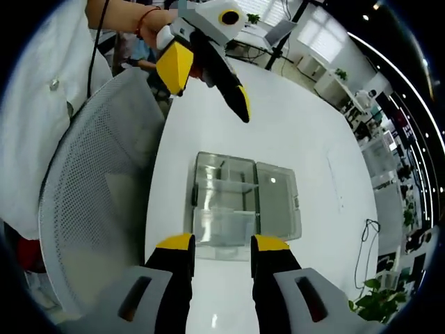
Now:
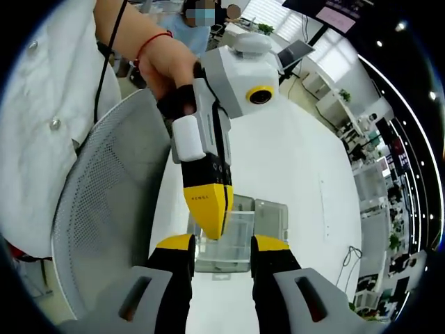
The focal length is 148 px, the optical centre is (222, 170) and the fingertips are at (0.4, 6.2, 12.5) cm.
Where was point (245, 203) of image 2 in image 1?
[247, 169]
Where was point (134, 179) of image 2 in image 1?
[128, 156]
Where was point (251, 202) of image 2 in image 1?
[252, 167]
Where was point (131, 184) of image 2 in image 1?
[125, 161]
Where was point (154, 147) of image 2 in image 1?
[146, 124]
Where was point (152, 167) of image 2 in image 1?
[146, 145]
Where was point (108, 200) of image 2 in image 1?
[101, 175]
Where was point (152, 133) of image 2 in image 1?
[144, 110]
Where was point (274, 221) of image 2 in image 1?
[282, 187]
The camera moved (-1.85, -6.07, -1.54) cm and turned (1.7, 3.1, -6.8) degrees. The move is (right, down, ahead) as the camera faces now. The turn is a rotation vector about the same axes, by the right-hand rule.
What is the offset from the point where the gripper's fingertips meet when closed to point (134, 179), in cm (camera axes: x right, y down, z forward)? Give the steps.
Match in image 1: (128, 156)
Lens distortion: too large to triangulate
Estimated depth ≈ 24.7 cm
Right of the camera ≈ -17.0 cm
Down from the camera ≈ 1.7 cm
Offset = (right, down, depth) - fingertips = (-17.0, 1.7, 24.7) - (0.4, 6.2, 12.5) = (-17.4, -4.5, 12.2) cm
Is that point where the fingertips would close? no
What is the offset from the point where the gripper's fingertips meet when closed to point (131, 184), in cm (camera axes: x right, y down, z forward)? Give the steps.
Match in image 1: (125, 161)
Lens distortion: too large to triangulate
Estimated depth ≈ 24.2 cm
Right of the camera ≈ -17.4 cm
Down from the camera ≈ 2.7 cm
Offset = (right, down, depth) - fingertips = (-17.4, 2.7, 24.2) - (0.4, 6.2, 12.5) = (-17.8, -3.5, 11.7) cm
Is that point where the fingertips would close? no
